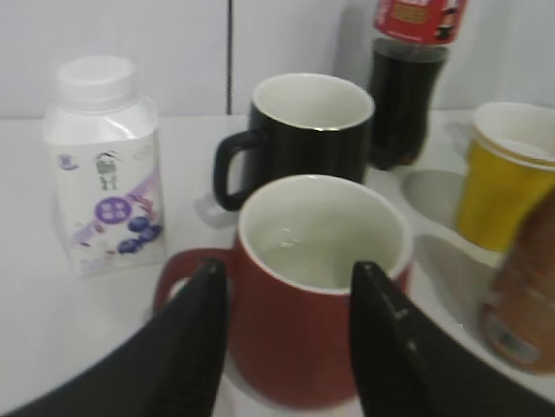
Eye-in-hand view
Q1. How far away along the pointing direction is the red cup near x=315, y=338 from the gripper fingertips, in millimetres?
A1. The gripper's remaining advance to be level with the red cup near x=315, y=338 is 49 mm.

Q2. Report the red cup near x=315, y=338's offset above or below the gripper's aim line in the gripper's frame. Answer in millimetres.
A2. The up/down offset of the red cup near x=315, y=338 from the tool axis, in the gripper's frame, is 51 mm down.

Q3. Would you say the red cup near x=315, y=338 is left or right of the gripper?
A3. The lateral correction needed for the red cup near x=315, y=338 is to the right.

